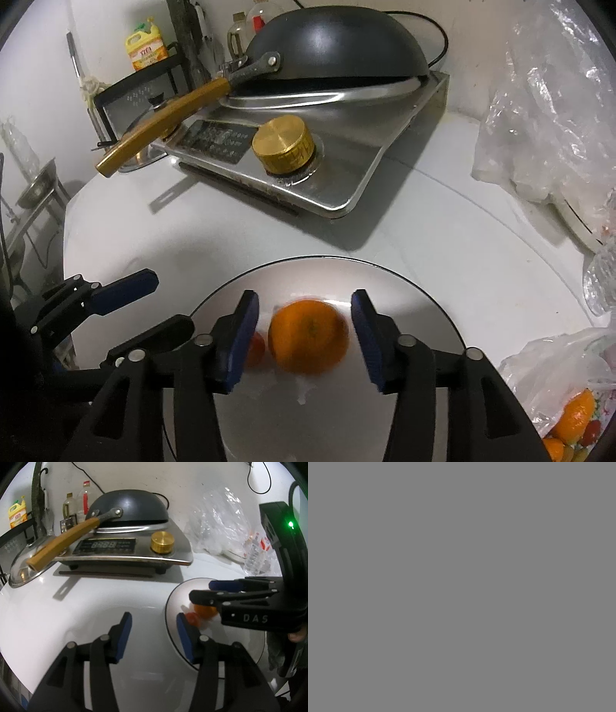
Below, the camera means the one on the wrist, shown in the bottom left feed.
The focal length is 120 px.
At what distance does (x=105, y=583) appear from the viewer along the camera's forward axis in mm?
224

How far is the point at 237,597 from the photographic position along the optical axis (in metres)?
0.08

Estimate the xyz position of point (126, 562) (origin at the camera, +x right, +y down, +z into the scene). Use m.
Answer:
(-0.050, -0.044, 0.216)

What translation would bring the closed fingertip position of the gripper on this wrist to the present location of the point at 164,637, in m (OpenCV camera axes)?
(0.016, 0.035, 0.021)

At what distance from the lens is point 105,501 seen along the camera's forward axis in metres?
0.25

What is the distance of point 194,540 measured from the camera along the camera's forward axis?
1.216 feet

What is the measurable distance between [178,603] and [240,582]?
3.93 inches

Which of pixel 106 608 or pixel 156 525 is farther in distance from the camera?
pixel 156 525

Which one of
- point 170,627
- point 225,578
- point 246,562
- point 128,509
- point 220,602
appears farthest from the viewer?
point 246,562

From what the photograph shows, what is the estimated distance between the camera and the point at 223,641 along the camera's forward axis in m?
0.14

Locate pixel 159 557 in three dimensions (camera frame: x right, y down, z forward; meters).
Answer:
(0.011, -0.046, 0.187)

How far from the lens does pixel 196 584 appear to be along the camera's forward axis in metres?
0.20

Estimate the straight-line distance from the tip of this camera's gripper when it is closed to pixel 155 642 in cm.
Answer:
4.3

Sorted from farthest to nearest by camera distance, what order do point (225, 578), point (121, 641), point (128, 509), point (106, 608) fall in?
point (225, 578) → point (128, 509) → point (106, 608) → point (121, 641)

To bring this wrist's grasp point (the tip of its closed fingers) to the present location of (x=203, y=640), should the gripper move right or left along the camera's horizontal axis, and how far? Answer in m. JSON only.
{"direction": "right", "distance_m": 0.035}

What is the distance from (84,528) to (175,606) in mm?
214

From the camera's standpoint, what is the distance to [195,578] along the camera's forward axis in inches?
8.06

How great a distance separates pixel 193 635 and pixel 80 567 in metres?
0.29

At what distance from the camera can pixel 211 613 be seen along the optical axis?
15.1 centimetres

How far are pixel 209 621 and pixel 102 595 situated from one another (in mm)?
189

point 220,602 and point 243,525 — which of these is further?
point 243,525

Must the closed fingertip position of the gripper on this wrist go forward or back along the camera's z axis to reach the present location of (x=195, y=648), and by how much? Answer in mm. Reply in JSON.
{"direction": "back", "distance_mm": 63}

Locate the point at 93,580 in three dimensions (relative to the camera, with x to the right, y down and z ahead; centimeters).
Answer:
(-12.7, -1.1, 22.9)

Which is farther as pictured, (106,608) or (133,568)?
(133,568)

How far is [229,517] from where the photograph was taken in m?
0.25

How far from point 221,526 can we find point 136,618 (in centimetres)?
33.7
